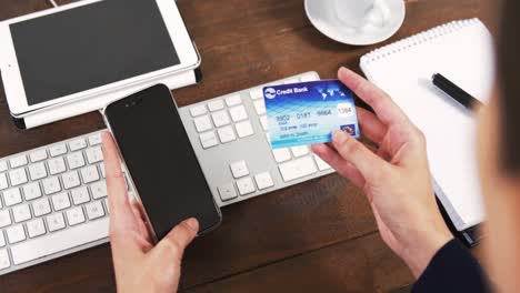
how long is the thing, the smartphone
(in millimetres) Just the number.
142

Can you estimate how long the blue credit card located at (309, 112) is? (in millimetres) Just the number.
80

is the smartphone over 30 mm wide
yes

